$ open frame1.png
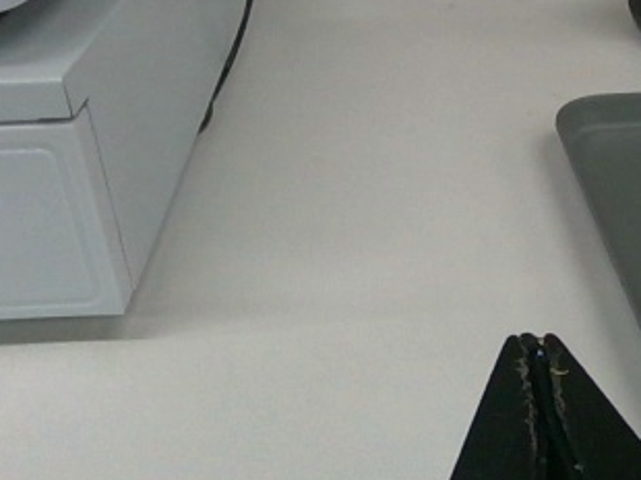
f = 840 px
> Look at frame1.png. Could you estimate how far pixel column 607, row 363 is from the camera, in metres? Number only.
0.302
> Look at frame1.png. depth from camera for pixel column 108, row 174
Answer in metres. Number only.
0.316
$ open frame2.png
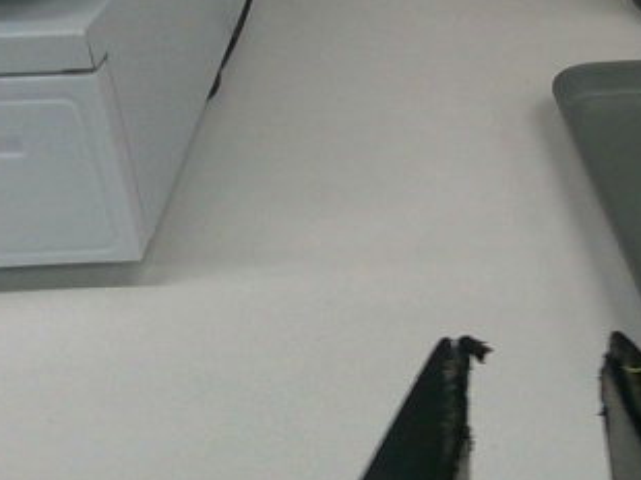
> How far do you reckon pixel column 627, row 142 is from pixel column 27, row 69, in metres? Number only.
0.282
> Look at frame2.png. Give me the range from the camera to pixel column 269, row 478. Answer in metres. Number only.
0.269
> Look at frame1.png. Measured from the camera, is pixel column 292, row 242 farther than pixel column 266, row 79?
no
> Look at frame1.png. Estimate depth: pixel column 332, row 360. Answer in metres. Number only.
0.320
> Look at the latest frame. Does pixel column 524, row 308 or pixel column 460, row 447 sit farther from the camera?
pixel column 524, row 308
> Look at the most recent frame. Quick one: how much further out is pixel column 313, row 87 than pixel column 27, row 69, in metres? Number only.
0.210
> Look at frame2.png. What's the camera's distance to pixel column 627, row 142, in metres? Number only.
0.414
